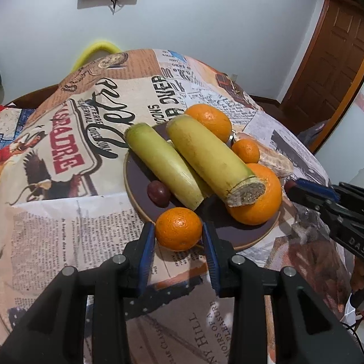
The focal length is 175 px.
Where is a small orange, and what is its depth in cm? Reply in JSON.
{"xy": [179, 228], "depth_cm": 11.2}
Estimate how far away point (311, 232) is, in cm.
18.0
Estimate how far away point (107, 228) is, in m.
0.147
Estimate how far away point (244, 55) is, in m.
1.277
